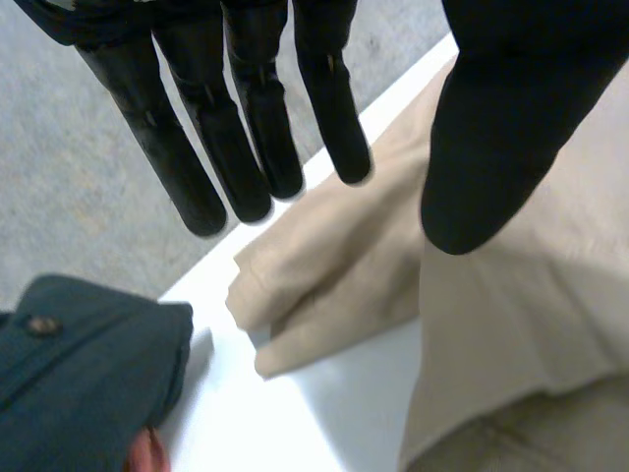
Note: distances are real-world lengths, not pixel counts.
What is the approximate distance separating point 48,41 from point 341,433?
0.582m

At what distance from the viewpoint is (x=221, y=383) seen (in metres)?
0.281

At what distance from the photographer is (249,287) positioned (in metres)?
0.260

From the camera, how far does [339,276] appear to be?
245mm

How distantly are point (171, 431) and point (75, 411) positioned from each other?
9.0cm

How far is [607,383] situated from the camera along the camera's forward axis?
130 millimetres

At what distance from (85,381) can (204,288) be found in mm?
268

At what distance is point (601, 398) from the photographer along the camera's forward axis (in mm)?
128

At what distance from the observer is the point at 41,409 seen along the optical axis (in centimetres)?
19.0

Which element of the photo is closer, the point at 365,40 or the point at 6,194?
the point at 6,194

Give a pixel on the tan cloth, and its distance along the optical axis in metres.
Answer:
(334, 266), 0.244 metres

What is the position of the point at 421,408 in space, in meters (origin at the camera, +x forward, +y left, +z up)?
(0.159, -0.044, -0.070)

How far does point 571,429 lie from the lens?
12.7 cm

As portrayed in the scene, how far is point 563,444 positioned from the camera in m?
0.125

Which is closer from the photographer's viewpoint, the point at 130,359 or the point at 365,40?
the point at 130,359

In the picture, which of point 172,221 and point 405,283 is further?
point 172,221

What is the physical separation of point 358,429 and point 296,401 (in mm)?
50

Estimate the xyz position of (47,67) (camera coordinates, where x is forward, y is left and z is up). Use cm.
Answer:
(49.4, 34.6, 22.2)
